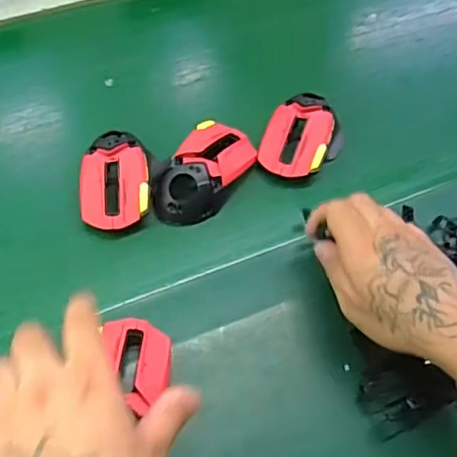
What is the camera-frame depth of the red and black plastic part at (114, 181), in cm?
55.4
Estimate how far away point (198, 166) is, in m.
0.544
